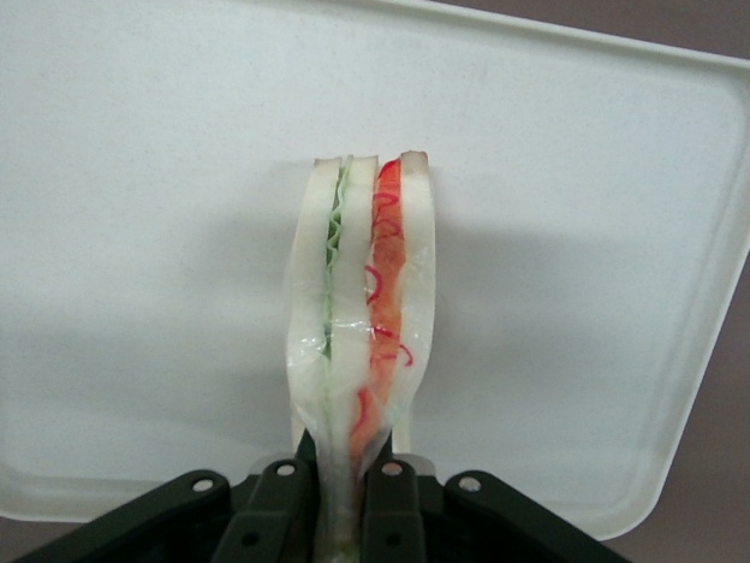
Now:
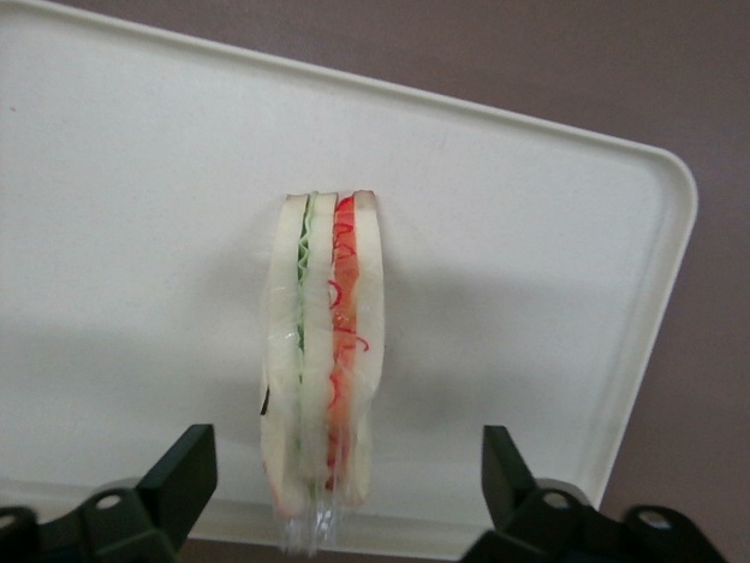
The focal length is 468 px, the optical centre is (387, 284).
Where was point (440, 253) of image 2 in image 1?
[484, 204]
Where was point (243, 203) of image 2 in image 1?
[255, 160]
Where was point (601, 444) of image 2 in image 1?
[668, 409]
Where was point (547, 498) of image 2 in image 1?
on the gripper
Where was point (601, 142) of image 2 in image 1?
[673, 58]
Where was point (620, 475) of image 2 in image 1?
[689, 442]
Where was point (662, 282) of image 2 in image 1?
[743, 223]
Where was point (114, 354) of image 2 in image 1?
[127, 338]
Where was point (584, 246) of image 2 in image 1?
[651, 186]
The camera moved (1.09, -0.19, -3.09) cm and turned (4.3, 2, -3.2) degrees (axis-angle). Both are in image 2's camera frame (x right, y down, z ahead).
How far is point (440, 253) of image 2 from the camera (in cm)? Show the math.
Same point in image 1: (484, 204)
Lens distortion: small
Corrected for the turn = (484, 204) rotated by (-4.3, -2, 3.2) degrees = (470, 245)
Disparity in x = 470 − 440 = 30 px
Pixels from centre = 470 − 387 = 83 px
Depth = (focal length × move right − pixels from centre × move ahead) / disparity = (468 × 1.09 − 83 × (-3.09)) / 30 = (510.12 − (-256.47)) / 30 = 766.59 / 30 = 25.6 cm
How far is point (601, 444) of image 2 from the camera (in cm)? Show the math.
Same point in image 1: (668, 409)
Lens distortion: small
Corrected for the turn = (668, 409) rotated by (-4.3, -2, 3.2) degrees = (644, 460)
Disparity in x = 644 − 601 = 43 px
Pixels from centre = 644 − 387 = 257 px
Depth = (focal length × move right − pixels from centre × move ahead) / disparity = (468 × 1.09 − 257 × (-3.09)) / 43 = (510.12 − (-794.13)) / 43 = 1304.25 / 43 = 30.3 cm
